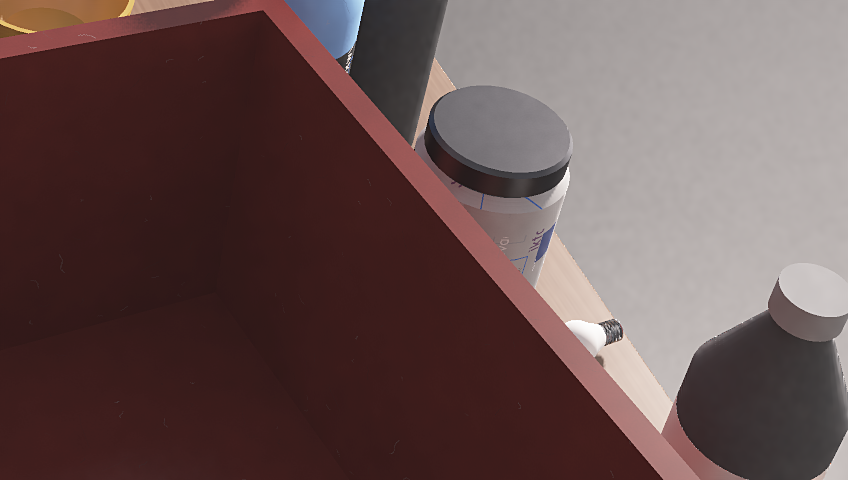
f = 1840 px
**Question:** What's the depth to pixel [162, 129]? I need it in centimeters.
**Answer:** 80.3

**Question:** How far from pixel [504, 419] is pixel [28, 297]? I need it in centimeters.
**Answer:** 24.7

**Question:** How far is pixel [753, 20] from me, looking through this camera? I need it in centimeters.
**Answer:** 277.3

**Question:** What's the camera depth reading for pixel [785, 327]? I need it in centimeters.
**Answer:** 69.7

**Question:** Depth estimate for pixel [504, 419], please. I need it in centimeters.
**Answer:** 70.2

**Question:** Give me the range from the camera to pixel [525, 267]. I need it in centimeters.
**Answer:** 85.9

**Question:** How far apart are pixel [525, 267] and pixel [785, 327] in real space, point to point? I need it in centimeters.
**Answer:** 18.6

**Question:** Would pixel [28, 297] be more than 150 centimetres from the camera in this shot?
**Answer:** no

